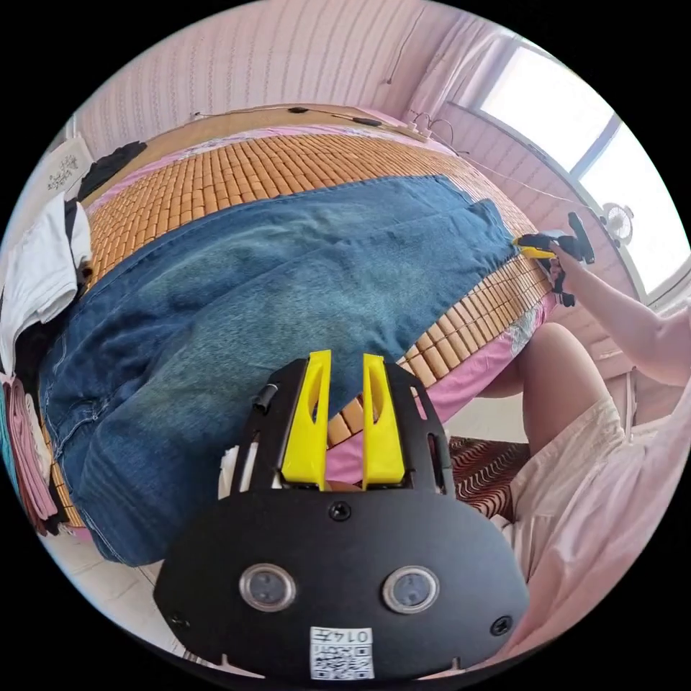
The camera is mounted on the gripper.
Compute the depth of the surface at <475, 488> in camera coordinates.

0.280 m.

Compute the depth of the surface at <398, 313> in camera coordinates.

0.258 m.

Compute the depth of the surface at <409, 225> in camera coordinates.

0.333 m.

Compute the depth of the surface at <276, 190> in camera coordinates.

0.326 m.

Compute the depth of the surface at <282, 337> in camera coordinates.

0.206 m.

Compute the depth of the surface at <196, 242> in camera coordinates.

0.237 m.

